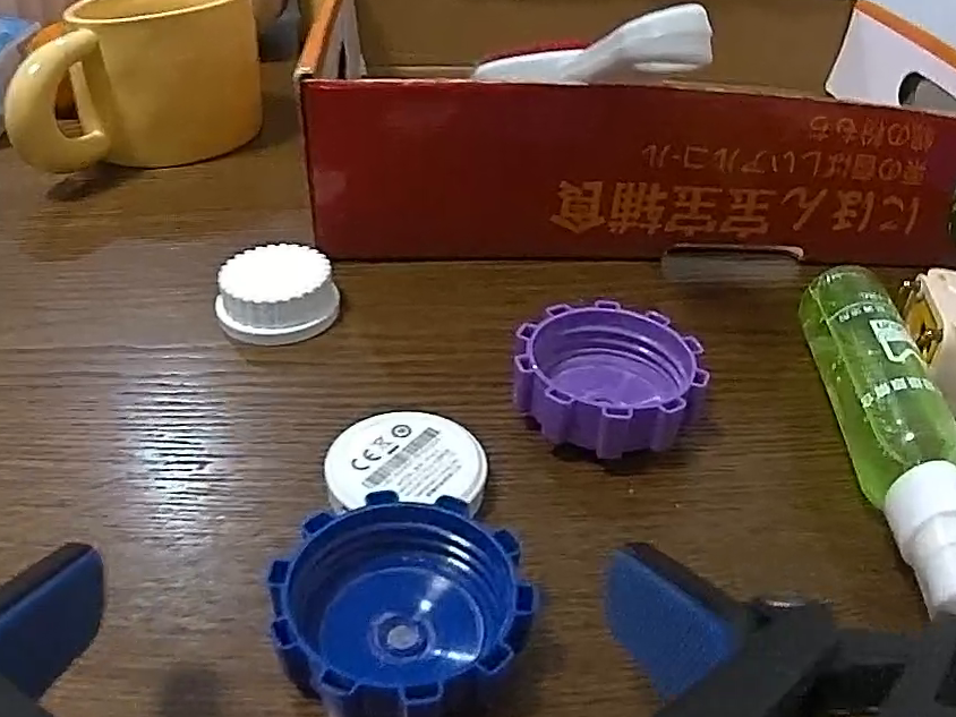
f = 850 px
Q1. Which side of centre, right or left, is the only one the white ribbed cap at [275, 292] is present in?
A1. left

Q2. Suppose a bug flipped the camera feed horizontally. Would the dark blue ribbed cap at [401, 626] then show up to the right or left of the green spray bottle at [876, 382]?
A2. right

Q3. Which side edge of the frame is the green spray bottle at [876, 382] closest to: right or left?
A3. right

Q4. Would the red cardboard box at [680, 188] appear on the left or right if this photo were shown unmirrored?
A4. right

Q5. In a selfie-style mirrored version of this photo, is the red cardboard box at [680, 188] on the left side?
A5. yes

